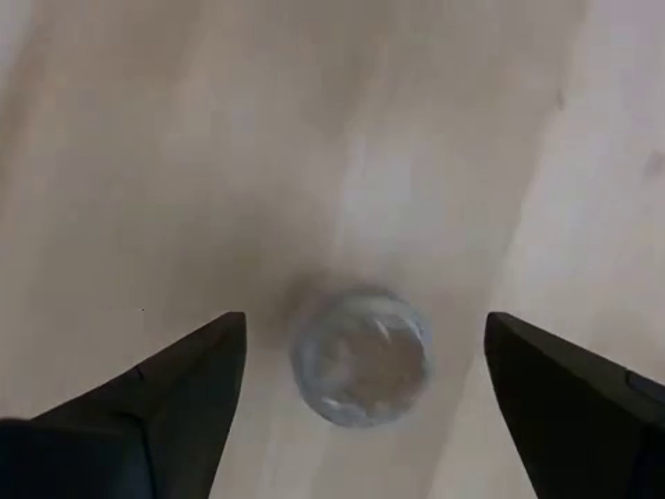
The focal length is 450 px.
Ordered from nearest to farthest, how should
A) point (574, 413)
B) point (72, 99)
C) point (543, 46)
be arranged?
1. point (574, 413)
2. point (72, 99)
3. point (543, 46)

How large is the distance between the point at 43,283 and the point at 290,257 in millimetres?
88

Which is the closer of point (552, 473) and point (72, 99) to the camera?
point (552, 473)

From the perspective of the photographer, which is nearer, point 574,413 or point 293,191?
point 574,413

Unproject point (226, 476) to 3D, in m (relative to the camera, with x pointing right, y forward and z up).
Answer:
(-0.040, 0.168, -0.086)

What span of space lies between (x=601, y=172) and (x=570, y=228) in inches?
1.03

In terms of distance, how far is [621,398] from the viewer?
0.215 feet

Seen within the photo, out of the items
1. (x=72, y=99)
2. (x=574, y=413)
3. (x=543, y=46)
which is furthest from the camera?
(x=543, y=46)

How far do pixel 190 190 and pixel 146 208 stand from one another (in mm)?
17

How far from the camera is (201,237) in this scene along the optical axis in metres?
0.16

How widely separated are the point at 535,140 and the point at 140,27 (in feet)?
0.51

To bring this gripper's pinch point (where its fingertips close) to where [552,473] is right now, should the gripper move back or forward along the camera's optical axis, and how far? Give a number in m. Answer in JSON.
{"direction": "back", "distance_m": 0.028}

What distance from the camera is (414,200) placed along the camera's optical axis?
0.17m

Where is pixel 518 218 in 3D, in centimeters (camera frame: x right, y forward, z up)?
(7.4, 18.0, 1.2)

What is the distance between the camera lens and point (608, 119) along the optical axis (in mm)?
183

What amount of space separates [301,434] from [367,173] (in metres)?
0.10

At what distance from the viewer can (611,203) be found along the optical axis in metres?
0.18

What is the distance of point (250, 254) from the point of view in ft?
0.54

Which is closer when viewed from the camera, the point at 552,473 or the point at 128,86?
the point at 552,473

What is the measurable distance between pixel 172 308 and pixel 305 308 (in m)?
0.05

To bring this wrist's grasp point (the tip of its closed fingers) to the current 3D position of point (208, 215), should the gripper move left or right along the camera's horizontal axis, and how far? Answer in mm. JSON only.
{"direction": "left", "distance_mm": 53}

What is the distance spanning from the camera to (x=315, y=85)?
166 millimetres

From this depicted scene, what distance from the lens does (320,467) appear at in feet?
0.57

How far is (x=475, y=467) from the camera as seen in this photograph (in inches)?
7.17

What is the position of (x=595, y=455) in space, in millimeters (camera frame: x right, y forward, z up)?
(41, 70, -32)

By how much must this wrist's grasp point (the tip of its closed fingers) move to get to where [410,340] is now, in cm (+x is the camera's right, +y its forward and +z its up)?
(1.2, 0.8, -0.5)

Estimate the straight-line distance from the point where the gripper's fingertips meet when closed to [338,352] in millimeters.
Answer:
11
